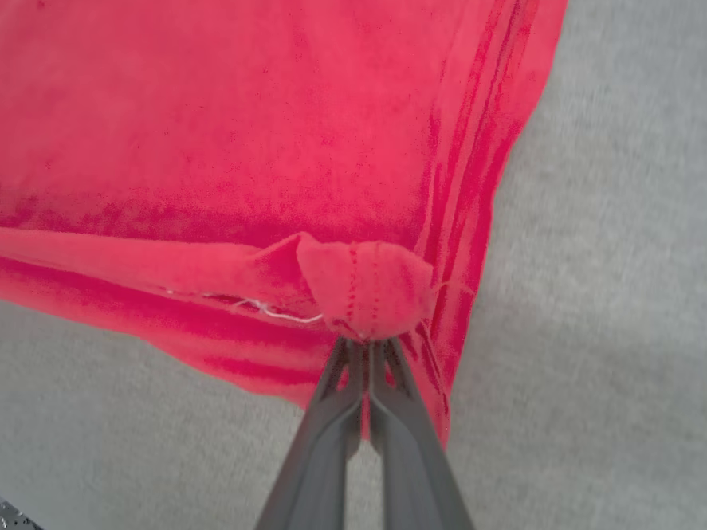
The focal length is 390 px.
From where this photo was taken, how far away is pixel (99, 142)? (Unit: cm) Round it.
19 centimeters.

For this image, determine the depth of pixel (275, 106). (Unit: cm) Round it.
17 centimeters.

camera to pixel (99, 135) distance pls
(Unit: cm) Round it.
19 centimeters.

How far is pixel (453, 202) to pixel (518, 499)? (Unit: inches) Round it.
4 inches.

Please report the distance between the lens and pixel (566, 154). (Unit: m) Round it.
0.15 meters.

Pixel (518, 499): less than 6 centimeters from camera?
Nope.

